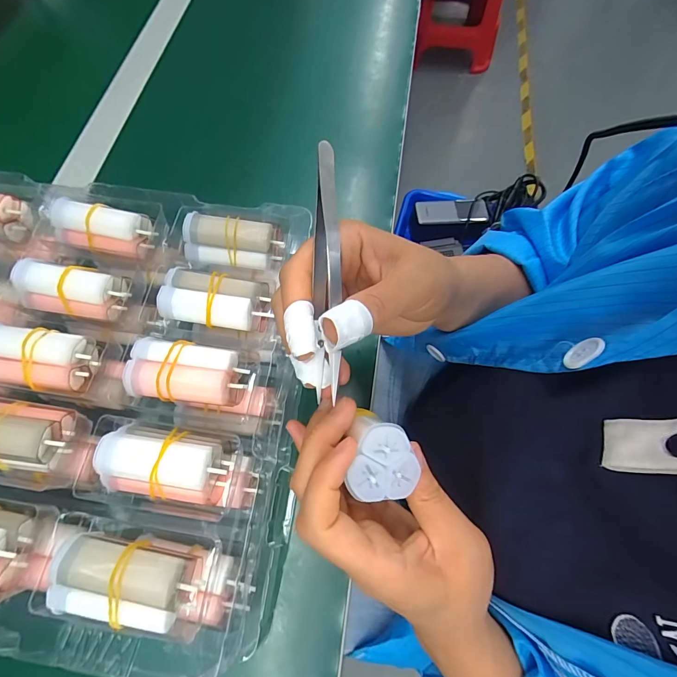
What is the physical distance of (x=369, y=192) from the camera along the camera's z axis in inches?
14.20

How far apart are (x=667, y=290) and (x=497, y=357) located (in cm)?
10.2

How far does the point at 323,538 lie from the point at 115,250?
239 millimetres

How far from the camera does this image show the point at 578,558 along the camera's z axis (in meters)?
0.182

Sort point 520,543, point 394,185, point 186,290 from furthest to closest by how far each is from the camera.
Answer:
point 394,185
point 186,290
point 520,543

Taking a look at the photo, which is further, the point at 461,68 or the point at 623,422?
the point at 461,68

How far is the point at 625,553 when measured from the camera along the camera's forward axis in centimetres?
16.7

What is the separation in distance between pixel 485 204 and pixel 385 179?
15.98 inches

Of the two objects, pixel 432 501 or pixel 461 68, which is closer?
pixel 432 501

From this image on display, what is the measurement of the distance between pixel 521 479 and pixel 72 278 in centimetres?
30.0

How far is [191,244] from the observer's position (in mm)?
255

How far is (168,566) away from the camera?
17.4 centimetres

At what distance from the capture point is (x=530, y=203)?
2.228ft

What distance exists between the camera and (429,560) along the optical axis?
0.180m

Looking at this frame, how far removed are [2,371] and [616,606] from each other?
0.340 m

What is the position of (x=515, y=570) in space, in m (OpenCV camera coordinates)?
(0.094, 0.125, 0.202)

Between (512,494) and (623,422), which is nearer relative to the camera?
(623,422)

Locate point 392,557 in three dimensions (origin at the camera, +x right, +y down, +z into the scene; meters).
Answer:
(0.023, 0.097, 0.163)

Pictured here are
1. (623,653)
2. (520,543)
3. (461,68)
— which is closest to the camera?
(623,653)

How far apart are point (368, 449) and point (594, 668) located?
0.424 ft

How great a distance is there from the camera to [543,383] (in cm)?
21.4

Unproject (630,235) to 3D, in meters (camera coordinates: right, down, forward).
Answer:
(0.153, -0.054, 0.206)

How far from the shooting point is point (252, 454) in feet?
0.785
